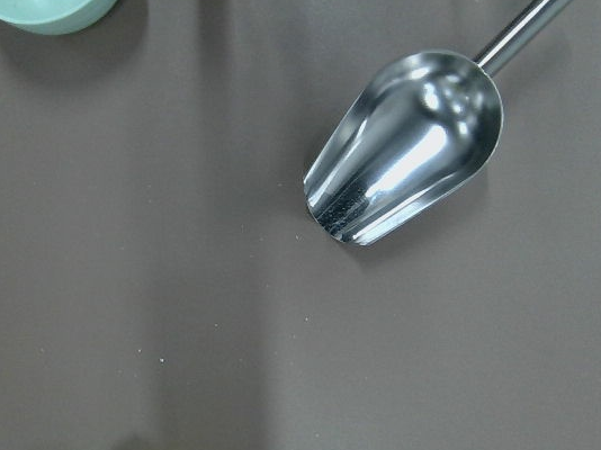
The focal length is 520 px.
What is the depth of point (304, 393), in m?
0.39
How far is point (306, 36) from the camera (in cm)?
40.9
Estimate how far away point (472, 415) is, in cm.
37.5
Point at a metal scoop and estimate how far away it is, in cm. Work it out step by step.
Pixel: (419, 133)
Edge pixels: (394, 63), (496, 144)
Apparent size = sqrt((496 - 394)**2 + (144 - 63)**2) = 130 px
Actual size ~ 9.0 cm
Depth = focal length * actual size / apparent size = 520 * 9.0 / 130 = 36.0 cm
